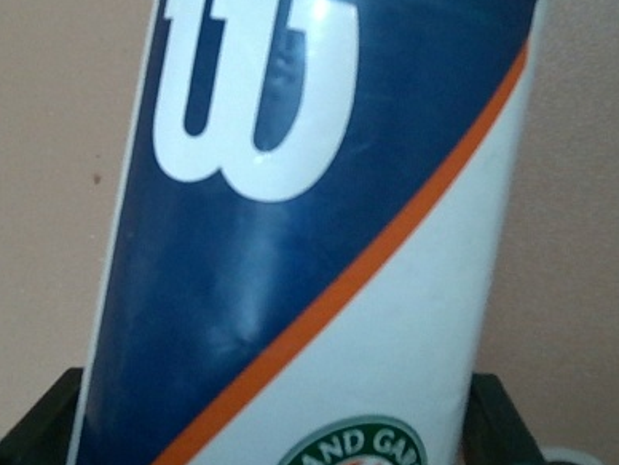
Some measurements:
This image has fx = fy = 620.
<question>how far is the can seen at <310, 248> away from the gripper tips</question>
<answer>8.9 cm</answer>
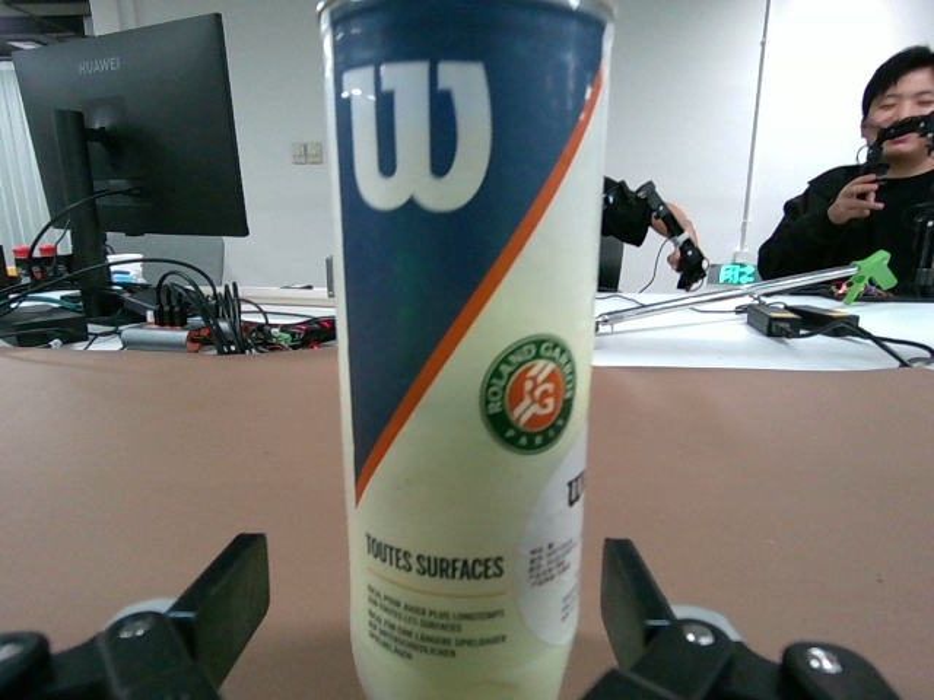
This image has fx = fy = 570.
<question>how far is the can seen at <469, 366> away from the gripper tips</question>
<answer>6.9 cm</answer>
